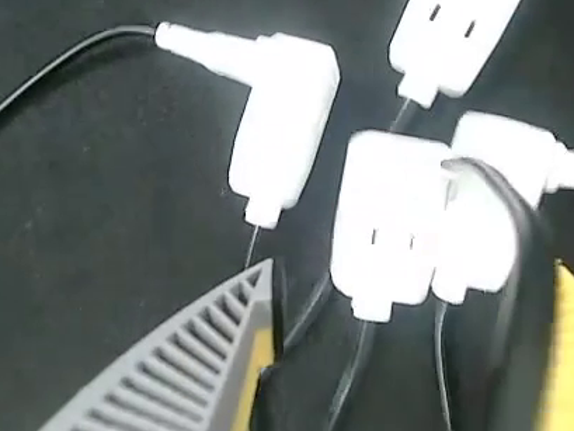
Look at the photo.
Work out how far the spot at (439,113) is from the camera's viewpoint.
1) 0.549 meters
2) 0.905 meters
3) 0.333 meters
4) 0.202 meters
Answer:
4
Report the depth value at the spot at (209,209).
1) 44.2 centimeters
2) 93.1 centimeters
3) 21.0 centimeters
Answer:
3
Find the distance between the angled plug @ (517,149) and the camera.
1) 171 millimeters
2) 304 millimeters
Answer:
1
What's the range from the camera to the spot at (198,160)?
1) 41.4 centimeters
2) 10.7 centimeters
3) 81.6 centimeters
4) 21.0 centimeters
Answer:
4
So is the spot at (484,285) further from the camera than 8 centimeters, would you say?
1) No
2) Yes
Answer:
2
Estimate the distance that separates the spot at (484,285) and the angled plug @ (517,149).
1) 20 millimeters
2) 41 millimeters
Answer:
2
